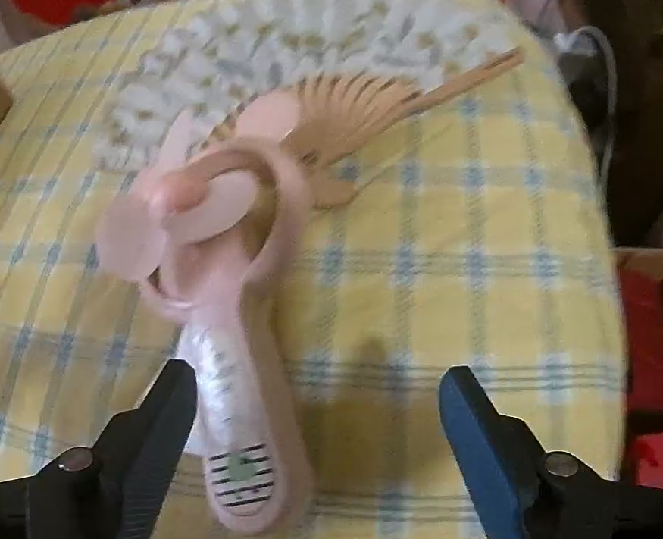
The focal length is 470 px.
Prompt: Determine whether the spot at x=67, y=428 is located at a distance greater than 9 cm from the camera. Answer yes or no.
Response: Yes

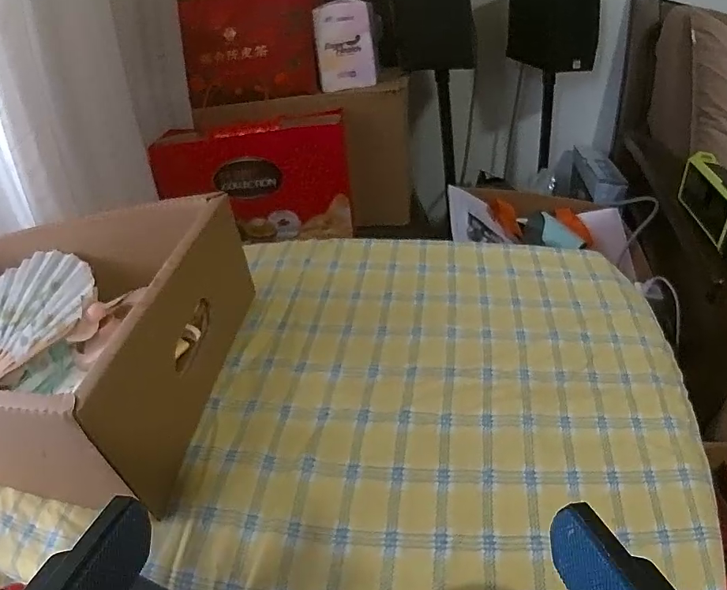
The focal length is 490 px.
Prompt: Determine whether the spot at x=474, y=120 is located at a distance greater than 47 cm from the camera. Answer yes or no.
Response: Yes

